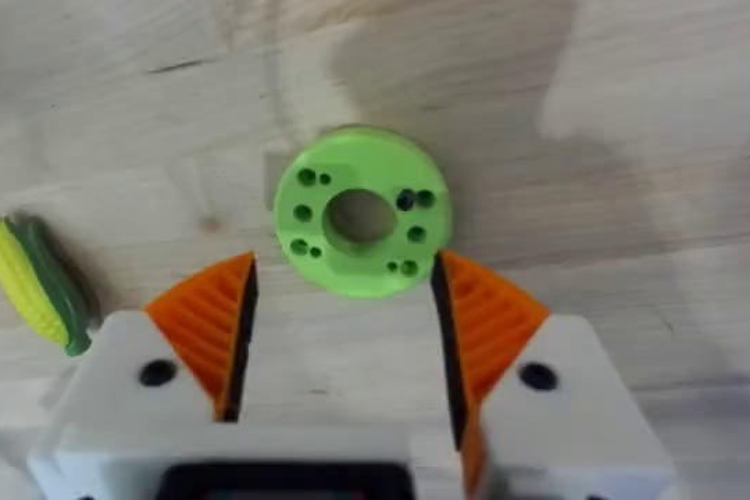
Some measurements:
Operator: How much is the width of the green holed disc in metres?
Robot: 0.09
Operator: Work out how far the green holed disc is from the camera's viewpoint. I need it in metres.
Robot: 0.24
